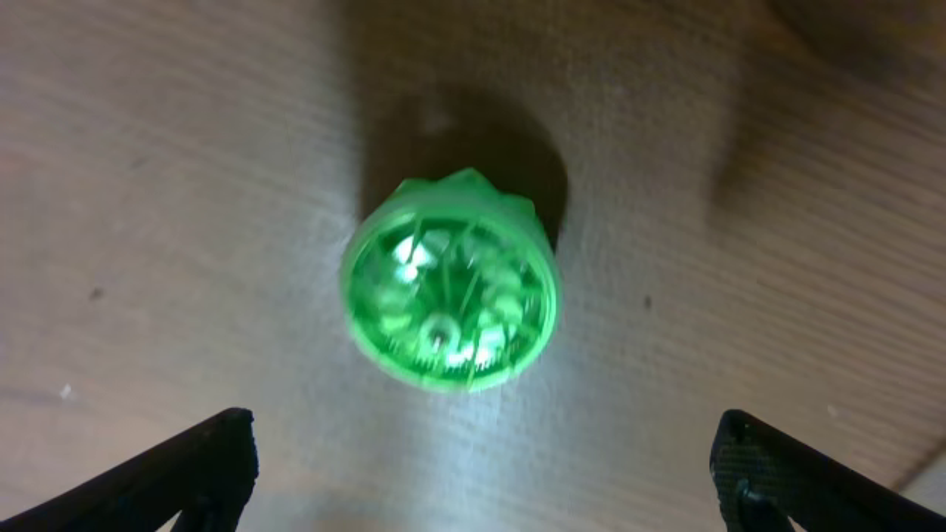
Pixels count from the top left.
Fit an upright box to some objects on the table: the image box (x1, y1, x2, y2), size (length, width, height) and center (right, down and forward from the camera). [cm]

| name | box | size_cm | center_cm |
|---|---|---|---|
| green plastic cup | [341, 168, 560, 392] | [5.0, 4.7, 2.7] | [-0.4, 0.3, 12.0] |

